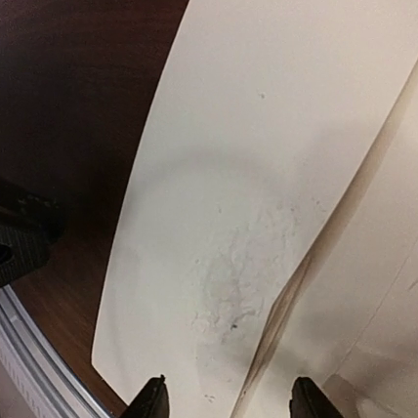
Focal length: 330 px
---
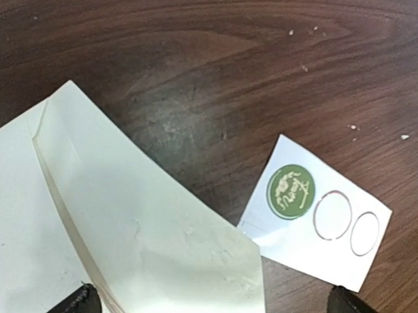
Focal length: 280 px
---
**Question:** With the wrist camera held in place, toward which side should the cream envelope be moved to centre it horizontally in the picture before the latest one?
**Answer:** left

